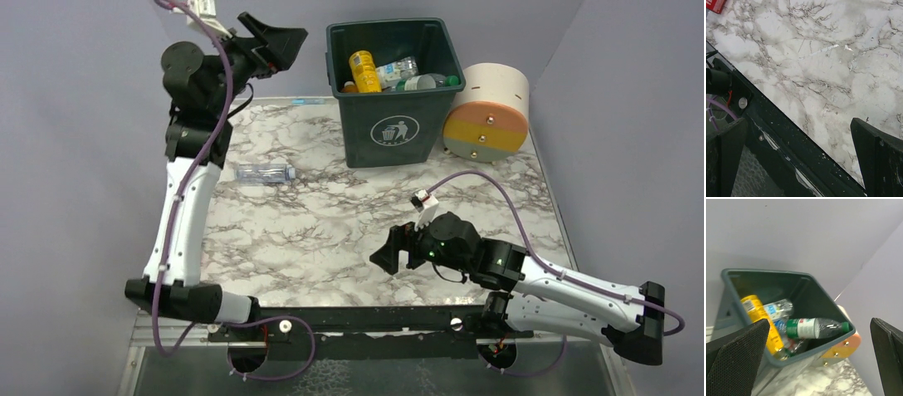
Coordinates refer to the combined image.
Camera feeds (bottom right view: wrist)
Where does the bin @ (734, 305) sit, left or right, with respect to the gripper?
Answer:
Left
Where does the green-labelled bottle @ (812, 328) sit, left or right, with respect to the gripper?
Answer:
Left
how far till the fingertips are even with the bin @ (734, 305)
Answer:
Approx. 143 millimeters
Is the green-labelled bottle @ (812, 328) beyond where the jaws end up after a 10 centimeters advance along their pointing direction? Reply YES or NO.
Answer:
YES
